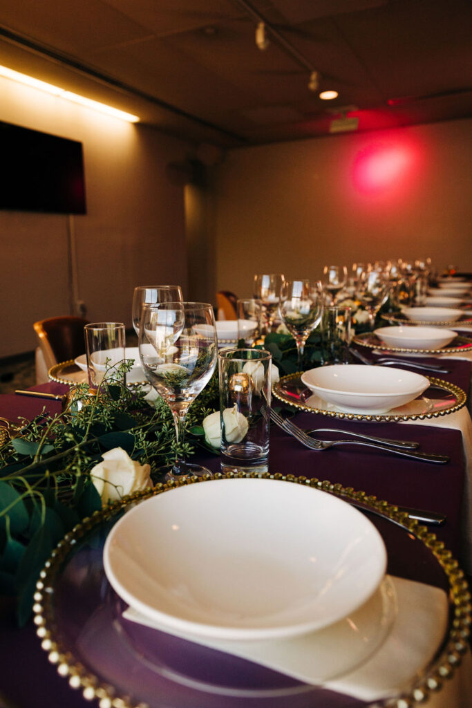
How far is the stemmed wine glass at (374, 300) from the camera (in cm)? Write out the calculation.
Endpoints: (367, 266), (373, 328)
Real size ≈ 24.6 cm
Size in the image = √((373 − 367)² + (328 − 266)²) = 62 px
Focal length ≈ 490 px
Distance = focal length × real size ÷ size in the image = 490 × 24.6 ÷ 62 = 194.4 cm
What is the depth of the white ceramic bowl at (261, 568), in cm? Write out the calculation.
Endpoints: (103, 559), (385, 559)
Real size ≈ 23.6 cm
Size in the image = 385 − 103 = 282 px
Distance = focal length × real size ÷ size in the image = 490 × 23.6 ÷ 282 = 41.0 cm
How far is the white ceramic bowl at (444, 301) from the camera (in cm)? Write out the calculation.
Endpoints: (424, 300), (462, 302)
Real size ≈ 22.4 cm
Size in the image = √((462 − 424)² + (302 − 300)²) = 38 px
Distance = focal length × real size ÷ size in the image = 490 × 22.4 ÷ 38 = 288.8 cm
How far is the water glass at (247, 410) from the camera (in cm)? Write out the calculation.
Endpoints: (244, 349), (244, 472)
Real size ≈ 16.8 cm
Size in the image = 472 − 349 = 123 px
Distance = focal length × real size ÷ size in the image = 490 × 16.8 ÷ 123 = 66.9 cm
